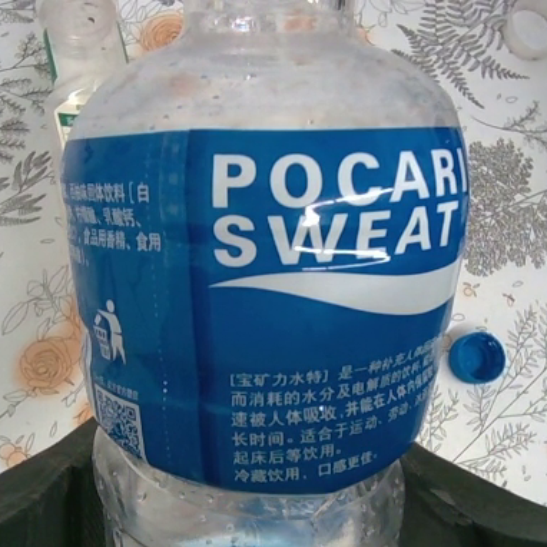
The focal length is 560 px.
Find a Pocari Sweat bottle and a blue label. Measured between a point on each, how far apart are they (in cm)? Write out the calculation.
Pocari Sweat bottle: pixel (265, 175), depth ≈ 6.4 cm
Blue label: pixel (265, 275), depth ≈ 6.7 cm
Offset in the image plane ≈ 1.1 cm
Depth offset = 6.7 - 6.4 = 0.3 cm
Total distance = √(offset in the image plane² + depth offset²) = √(1.1² + 0.3²) = 1.1 cm
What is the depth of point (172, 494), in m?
0.084
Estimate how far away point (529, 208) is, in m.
0.364
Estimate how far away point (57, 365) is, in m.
0.304
